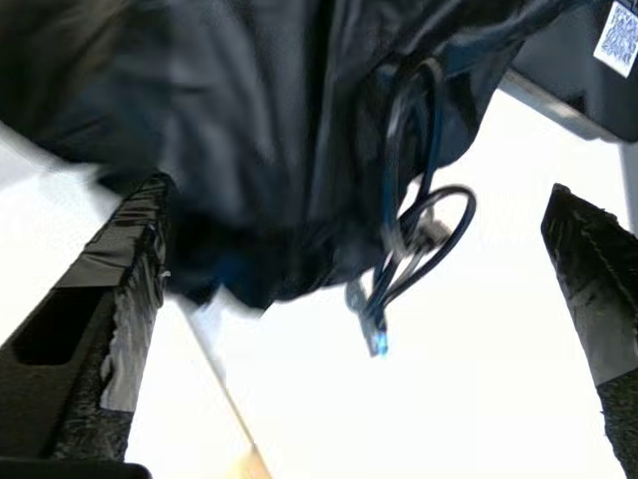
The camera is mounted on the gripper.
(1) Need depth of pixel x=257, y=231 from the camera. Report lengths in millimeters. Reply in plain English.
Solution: The estimated depth of pixel x=257, y=231 from the camera is 154mm.
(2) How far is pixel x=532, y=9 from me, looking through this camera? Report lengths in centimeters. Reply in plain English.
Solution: The camera sees pixel x=532, y=9 at a depth of 17.4cm.
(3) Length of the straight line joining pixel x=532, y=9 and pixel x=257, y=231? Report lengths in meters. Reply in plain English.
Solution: Measured in 3D, the distance from pixel x=532, y=9 to pixel x=257, y=231 is 0.111m.
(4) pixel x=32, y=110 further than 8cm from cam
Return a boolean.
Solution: true
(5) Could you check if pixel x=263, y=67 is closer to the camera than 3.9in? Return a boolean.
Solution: false
